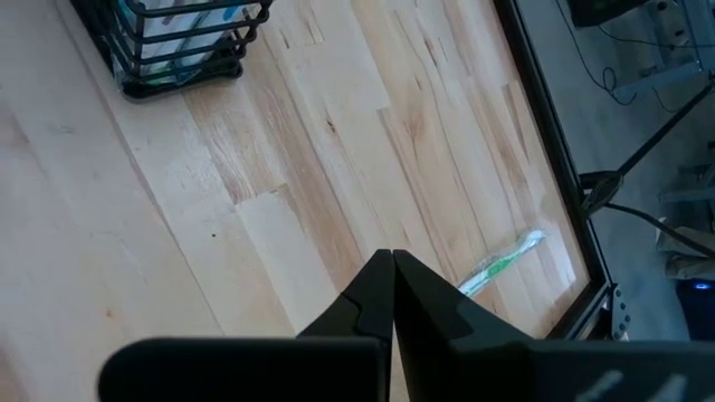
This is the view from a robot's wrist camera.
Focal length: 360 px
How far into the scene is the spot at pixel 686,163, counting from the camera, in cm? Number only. 309.4
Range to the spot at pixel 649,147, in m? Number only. 2.728
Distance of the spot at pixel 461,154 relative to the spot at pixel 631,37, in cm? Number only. 348.6
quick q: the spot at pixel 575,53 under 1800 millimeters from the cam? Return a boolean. false
